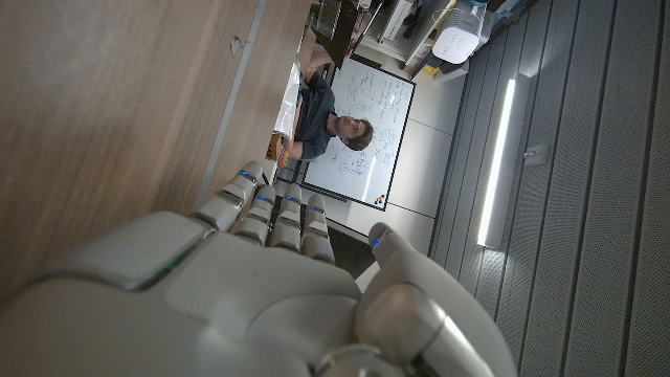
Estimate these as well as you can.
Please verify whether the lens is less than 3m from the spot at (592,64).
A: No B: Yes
B

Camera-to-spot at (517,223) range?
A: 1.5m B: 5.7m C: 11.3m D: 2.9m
A

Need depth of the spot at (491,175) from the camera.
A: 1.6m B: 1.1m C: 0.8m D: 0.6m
A

